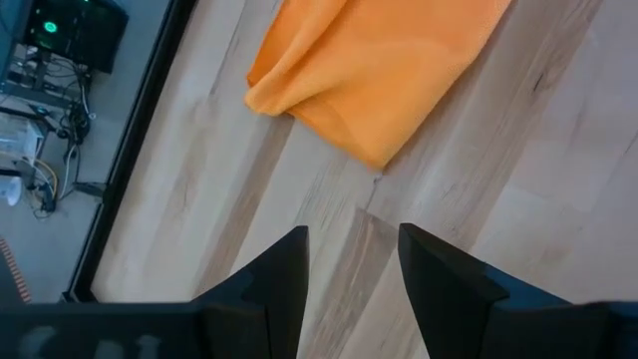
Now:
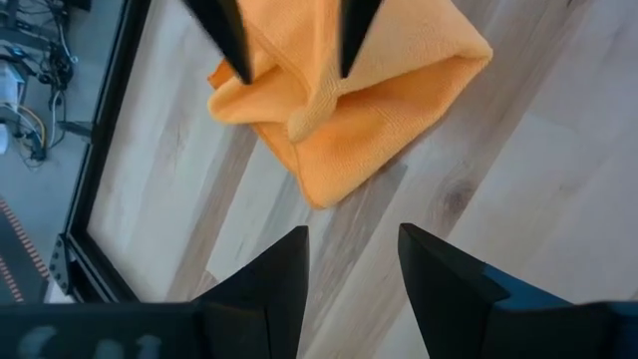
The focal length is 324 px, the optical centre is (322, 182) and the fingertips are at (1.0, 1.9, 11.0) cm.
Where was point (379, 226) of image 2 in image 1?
[376, 288]
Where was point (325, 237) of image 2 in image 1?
[324, 300]
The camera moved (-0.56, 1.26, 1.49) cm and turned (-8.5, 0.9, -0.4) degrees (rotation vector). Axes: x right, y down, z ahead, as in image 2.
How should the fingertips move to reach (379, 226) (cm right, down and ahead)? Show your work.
Same point in image 1: (376, 288)
Lens distortion: small
Without the rotation = (376, 288) rotated by (8.5, -0.9, 0.4) degrees = (368, 237)
Parallax in x = 368 - 379 = -11 px
Pixels from centre = 368 - 322 = 46 px
Depth = (focal length · move right - pixels from centre · move ahead) / parallax = (324 · (-0.56) - 46 · 1.49) / (-11) = (-181.44 - 68.54) / (-11) = -249.98 / (-11) = 22.7 cm
Right of the camera = (x - centre x) · depth / focal length = (379 - 322) · 22.7 / 324 = 4.0 cm
Down from the camera = (y - centre y) · depth / focal length = (226 - 182) · 22.7 / 324 = 3.1 cm
From the fingertips = (right, down, depth) - fingertips = (4.0, 3.1, 22.7) - (1.0, 1.9, 11.0) = (3.0, 1.2, 11.7) cm
If I closed now, would that point be between the fingertips? no
